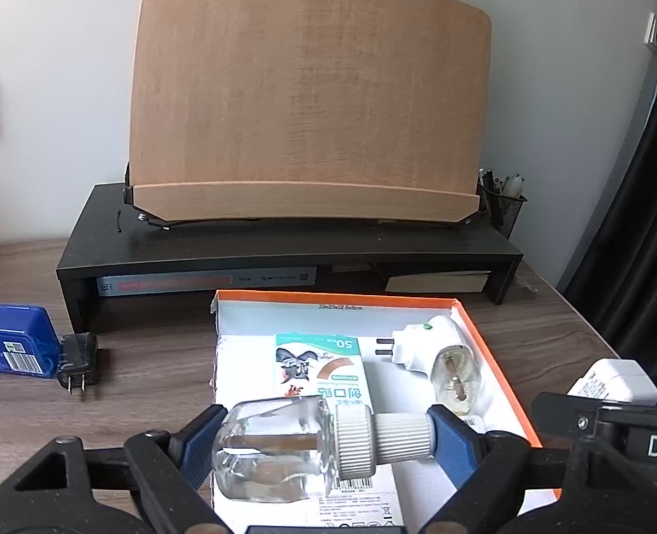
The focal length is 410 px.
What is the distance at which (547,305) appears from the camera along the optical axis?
0.513 meters

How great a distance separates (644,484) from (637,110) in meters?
0.943

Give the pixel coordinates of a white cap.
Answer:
[355, 441]

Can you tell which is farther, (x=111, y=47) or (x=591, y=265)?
(x=591, y=265)

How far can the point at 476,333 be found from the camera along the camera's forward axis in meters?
0.343

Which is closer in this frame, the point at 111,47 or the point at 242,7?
the point at 242,7

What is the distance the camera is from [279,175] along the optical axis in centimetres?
39.6

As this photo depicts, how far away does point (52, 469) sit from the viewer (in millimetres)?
71

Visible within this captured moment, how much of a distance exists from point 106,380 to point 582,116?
0.844 metres

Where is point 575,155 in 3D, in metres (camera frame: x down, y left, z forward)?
(-0.236, -0.486, 0.682)

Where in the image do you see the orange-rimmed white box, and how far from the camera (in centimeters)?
[495, 375], 30.7 centimeters

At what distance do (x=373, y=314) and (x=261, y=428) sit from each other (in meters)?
0.265

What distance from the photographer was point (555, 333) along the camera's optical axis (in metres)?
0.455

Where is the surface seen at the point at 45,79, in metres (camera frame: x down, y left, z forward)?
(-0.242, 0.339, 0.369)

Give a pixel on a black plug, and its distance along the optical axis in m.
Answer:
(79, 362), 0.277 m

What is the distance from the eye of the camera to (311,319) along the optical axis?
36.6 cm

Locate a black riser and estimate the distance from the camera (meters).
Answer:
(286, 263), 0.363 meters

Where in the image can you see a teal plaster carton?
[325,370]

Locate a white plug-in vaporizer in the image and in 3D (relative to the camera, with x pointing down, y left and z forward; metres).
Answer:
[439,356], at (0.072, -0.092, 0.321)

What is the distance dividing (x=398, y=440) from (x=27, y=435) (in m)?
0.286

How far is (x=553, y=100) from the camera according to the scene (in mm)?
601

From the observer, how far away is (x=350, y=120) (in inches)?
15.78

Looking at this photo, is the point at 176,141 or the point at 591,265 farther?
the point at 591,265
